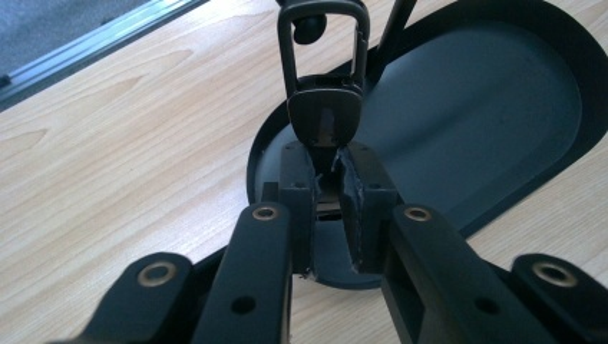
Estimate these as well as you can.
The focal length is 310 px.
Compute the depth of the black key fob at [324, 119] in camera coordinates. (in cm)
Estimated at 12.0 cm.
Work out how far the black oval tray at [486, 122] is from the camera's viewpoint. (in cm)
Estimated at 25.5 cm.
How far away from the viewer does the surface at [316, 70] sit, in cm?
Approximately 27.6 cm.
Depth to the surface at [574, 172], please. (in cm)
Estimated at 24.3 cm.
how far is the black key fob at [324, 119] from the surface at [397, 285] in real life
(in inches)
Best guess: 2.6 in.
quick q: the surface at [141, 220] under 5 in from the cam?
no
